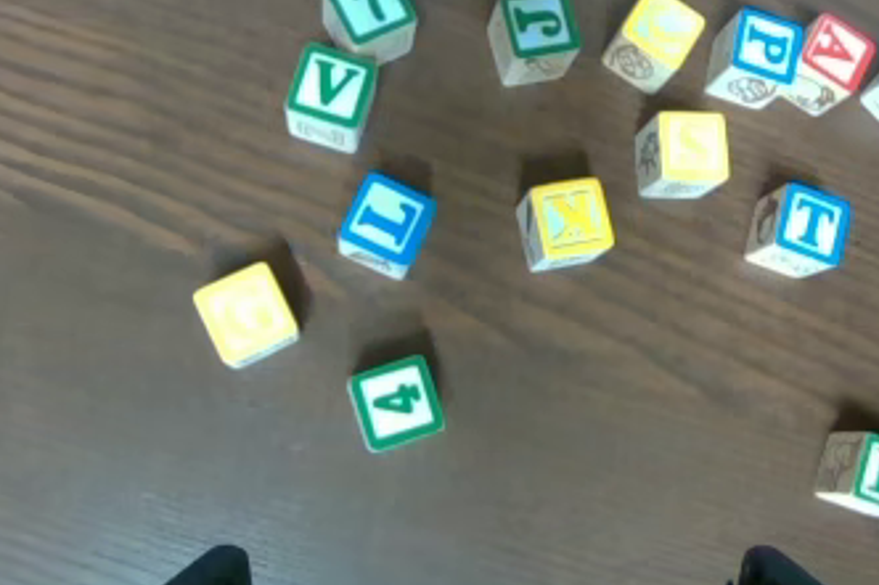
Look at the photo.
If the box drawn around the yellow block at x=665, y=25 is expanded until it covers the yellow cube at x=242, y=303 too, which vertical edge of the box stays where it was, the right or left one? Right
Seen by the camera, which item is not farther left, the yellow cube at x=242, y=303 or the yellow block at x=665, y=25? The yellow block
